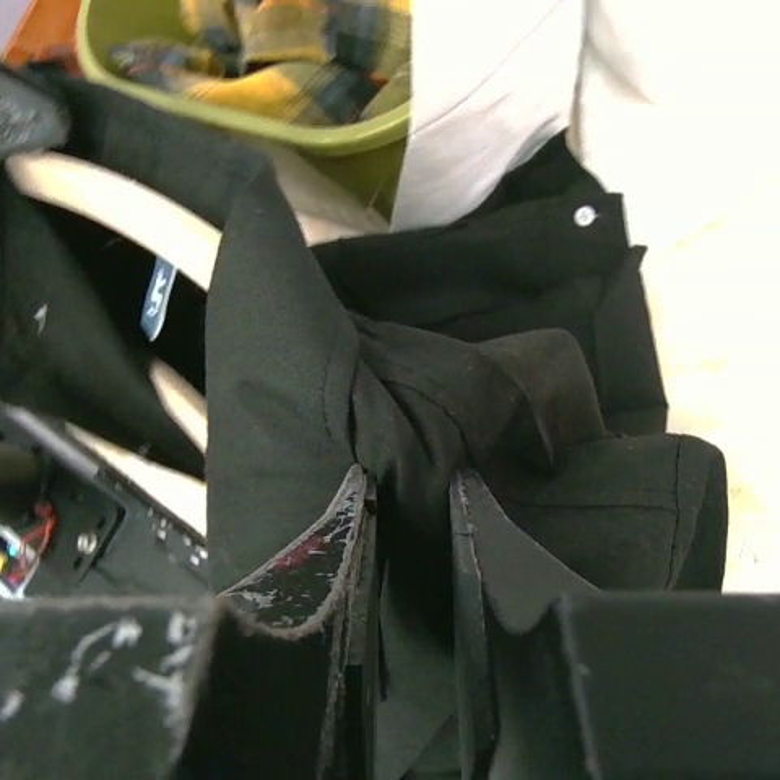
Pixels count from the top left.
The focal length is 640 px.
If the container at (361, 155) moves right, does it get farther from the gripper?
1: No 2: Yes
1
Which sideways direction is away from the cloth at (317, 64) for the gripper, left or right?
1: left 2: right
2
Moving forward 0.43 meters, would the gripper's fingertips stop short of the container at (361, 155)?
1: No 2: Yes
1
